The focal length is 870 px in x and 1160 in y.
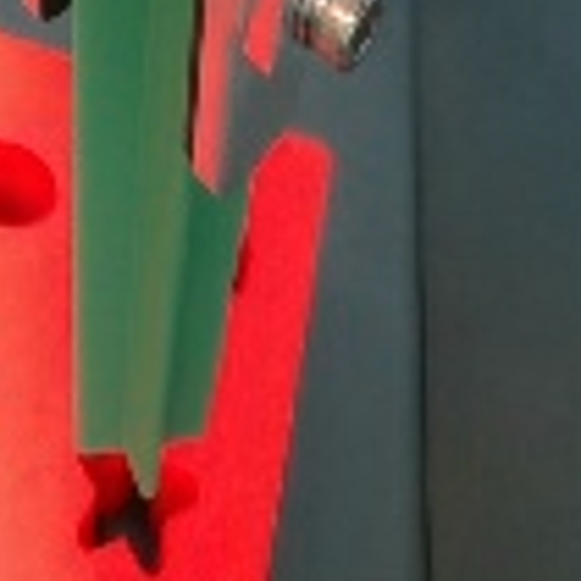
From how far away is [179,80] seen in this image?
0.145m

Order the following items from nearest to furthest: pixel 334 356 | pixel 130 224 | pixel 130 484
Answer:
1. pixel 130 224
2. pixel 130 484
3. pixel 334 356

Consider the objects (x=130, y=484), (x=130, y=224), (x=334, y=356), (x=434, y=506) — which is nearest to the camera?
(x=130, y=224)

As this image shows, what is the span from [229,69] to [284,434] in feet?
0.514

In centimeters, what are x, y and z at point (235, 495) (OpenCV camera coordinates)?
(-1.7, 4.6, 26.4)

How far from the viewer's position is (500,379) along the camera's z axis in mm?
326

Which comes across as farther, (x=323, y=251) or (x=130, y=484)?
(x=323, y=251)

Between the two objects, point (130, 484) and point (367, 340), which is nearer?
point (130, 484)

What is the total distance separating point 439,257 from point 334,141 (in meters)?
0.060

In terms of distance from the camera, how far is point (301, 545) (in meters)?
0.315

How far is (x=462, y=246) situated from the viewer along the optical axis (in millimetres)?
357

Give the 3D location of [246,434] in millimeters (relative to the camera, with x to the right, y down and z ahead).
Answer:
(-14, 33, 273)

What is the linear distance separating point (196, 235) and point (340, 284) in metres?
0.194

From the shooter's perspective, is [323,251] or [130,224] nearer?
[130,224]

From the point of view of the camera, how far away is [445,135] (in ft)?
1.259

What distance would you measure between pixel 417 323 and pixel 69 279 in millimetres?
147

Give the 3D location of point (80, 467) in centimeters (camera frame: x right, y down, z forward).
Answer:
(-6.3, 4.0, 25.6)

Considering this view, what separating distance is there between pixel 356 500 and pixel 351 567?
0.061ft

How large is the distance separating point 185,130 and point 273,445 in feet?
0.450

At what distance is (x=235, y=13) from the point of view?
12.4 cm

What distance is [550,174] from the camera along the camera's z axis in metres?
0.344

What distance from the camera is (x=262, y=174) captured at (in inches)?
12.26

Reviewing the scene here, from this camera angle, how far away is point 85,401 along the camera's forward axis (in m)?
0.202
